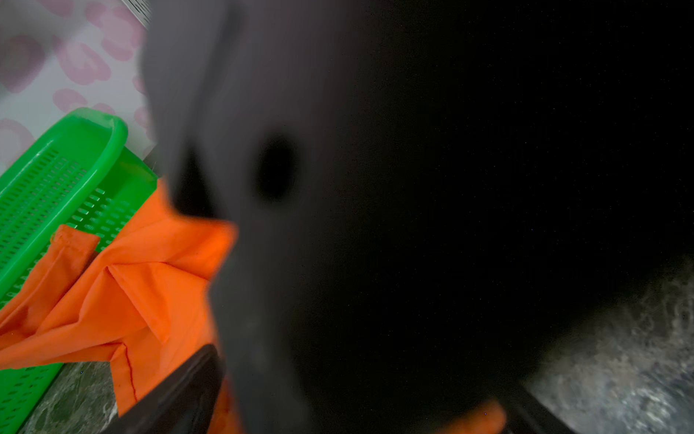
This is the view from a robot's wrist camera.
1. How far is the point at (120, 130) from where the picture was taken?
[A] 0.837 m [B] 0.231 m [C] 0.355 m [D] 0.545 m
[B] 0.231 m
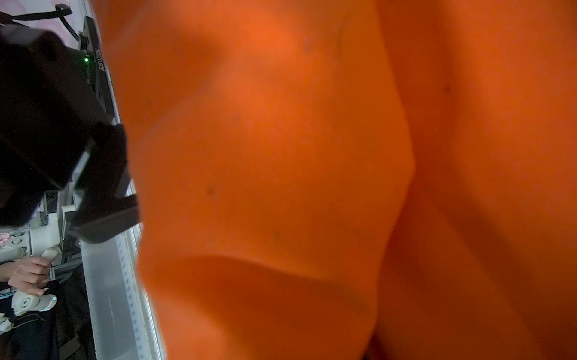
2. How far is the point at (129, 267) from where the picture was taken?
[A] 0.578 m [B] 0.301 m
[B] 0.301 m
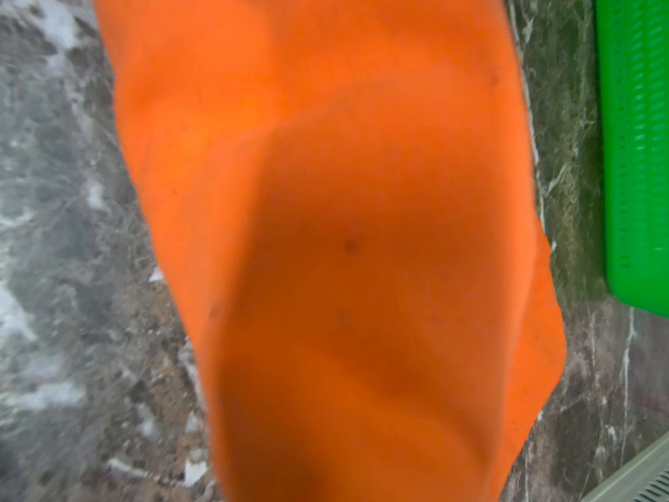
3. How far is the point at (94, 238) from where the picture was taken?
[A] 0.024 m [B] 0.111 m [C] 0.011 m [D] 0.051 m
[B] 0.111 m
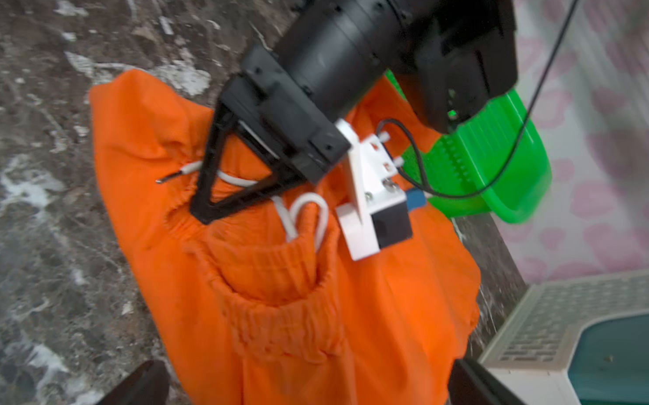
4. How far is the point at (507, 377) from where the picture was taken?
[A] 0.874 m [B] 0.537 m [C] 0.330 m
[C] 0.330 m
